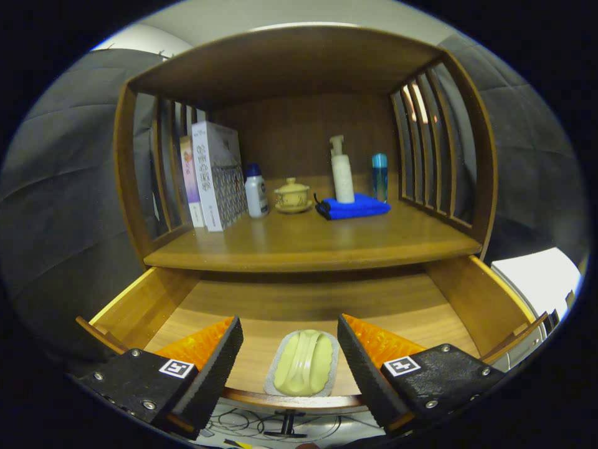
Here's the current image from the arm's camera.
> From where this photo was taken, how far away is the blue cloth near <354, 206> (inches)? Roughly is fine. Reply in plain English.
Somewhere near 16 inches.
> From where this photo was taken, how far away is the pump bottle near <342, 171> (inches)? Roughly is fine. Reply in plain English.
Somewhere near 18 inches.
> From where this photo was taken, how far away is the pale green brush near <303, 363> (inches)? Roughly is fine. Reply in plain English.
Somewhere near 6 inches.
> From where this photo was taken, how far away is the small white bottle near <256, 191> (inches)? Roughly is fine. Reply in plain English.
Somewhere near 17 inches.
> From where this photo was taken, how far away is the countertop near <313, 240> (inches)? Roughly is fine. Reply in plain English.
Somewhere near 12 inches.
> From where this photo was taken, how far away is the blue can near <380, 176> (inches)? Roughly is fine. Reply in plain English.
Somewhere near 17 inches.
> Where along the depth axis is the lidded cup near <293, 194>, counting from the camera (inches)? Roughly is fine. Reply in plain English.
I'd say 17 inches.
